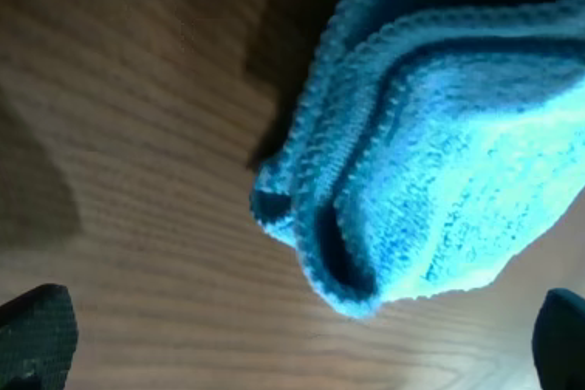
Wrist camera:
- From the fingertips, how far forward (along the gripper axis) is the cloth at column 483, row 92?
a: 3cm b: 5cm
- a
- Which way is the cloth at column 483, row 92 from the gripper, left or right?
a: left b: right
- b
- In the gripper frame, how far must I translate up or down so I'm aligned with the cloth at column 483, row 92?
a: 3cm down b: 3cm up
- b
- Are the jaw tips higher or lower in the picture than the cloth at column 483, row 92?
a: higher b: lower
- b
